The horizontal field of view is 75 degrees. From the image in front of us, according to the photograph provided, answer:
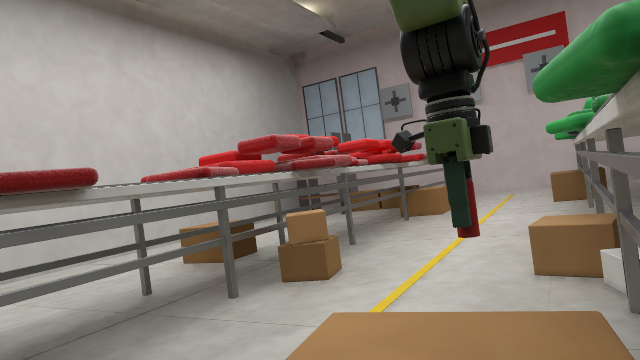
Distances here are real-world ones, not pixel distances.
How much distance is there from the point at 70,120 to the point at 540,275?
6.133 metres

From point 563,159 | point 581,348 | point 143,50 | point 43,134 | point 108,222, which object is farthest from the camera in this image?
point 563,159

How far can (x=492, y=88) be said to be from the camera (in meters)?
8.844

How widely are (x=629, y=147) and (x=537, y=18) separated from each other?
2990 mm

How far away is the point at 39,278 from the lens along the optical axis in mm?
5171

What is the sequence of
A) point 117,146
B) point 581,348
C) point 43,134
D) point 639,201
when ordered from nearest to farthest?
point 581,348
point 639,201
point 43,134
point 117,146

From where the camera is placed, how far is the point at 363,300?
8.060ft

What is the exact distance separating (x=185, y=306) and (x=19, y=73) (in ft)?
14.972

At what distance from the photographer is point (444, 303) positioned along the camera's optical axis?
2.211 meters

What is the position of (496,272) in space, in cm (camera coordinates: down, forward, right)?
(58.9, 267.9, 112.4)

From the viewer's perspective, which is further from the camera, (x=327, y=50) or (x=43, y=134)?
(x=327, y=50)

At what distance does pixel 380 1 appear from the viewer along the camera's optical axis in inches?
336.95

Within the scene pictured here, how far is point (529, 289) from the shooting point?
2255 mm

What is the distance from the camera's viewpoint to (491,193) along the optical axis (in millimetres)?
8925

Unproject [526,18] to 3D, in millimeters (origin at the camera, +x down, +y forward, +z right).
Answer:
(-3242, 8445, 4146)

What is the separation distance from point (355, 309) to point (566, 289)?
3.602 ft

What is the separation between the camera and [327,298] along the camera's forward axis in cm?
259.9

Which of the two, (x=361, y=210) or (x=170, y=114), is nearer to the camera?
(x=170, y=114)

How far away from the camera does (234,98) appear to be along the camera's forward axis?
9048 mm

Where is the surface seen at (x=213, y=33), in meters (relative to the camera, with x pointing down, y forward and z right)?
(-3.038, 8.721, -2.208)

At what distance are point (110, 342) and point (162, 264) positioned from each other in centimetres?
276.4

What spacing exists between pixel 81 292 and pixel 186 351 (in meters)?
2.446
